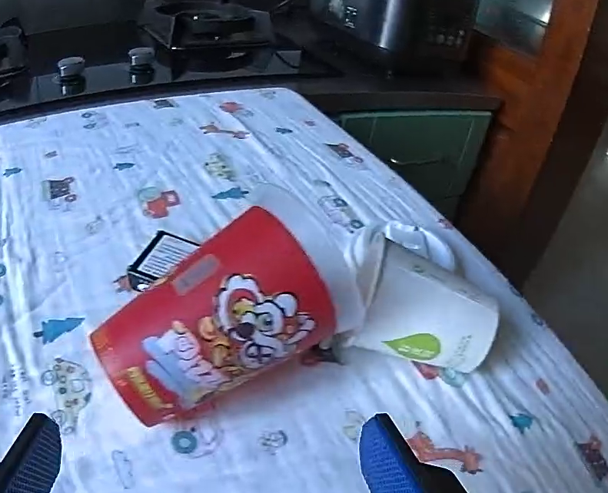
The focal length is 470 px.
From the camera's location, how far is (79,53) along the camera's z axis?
694 millimetres

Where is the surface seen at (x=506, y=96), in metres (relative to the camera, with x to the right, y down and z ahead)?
(0.438, -0.319, 0.907)

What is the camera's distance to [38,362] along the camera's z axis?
233mm

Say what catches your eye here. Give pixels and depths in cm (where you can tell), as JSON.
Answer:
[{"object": "small dark packet", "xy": [163, 258]}, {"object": "gas stove", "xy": [94, 58]}, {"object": "red instant-noodle cup", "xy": [209, 315], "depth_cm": 19.7}, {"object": "toppled white paper cup", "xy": [428, 312], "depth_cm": 25.3}]

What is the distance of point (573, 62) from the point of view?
0.752m

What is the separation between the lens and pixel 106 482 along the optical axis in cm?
19.0

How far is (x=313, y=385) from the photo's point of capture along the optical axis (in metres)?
0.260

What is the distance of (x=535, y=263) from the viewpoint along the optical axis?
119.6 cm

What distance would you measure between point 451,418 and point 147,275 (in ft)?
0.667

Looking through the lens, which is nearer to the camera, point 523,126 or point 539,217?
point 523,126

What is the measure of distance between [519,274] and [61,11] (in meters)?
1.254

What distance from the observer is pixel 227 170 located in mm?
422

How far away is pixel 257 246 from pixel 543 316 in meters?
1.660

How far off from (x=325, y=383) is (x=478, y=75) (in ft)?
3.005

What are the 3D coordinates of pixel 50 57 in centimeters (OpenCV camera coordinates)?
(-40.5, -33.0, 66.9)

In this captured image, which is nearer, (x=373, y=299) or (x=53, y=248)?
(x=373, y=299)

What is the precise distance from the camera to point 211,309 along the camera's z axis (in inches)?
7.77
